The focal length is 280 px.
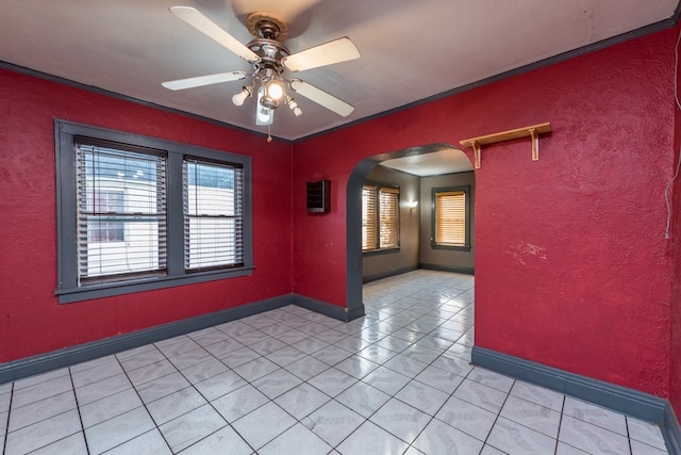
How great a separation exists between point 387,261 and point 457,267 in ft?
6.20

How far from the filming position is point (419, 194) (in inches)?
305

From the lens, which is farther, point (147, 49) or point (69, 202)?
point (69, 202)

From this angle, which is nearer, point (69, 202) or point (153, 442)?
point (153, 442)

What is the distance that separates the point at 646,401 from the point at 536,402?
0.65 meters

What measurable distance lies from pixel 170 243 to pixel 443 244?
20.5 ft

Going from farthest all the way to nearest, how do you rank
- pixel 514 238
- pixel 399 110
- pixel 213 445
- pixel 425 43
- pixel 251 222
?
pixel 251 222 → pixel 399 110 → pixel 514 238 → pixel 425 43 → pixel 213 445

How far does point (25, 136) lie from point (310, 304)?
3.45 m

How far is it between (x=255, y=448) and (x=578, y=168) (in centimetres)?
292

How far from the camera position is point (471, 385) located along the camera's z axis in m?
2.30

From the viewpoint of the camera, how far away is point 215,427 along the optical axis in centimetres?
183

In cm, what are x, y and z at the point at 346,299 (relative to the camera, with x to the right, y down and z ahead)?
(8, 97, 377)

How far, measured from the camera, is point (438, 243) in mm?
7461

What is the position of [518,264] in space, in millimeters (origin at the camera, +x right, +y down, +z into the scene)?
(1522, 318, 2396)

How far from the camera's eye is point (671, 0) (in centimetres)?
163

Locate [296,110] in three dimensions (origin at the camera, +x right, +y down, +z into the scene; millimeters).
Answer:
(-321, -850, 2039)

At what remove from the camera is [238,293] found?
3.81 m

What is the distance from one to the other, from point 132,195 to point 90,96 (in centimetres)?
98

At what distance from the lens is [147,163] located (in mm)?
3086

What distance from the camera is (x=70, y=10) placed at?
171 centimetres

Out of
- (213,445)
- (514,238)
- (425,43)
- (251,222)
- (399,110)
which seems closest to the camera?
(213,445)

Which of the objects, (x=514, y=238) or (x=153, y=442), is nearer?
(x=153, y=442)

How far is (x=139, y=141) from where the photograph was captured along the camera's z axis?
2980mm
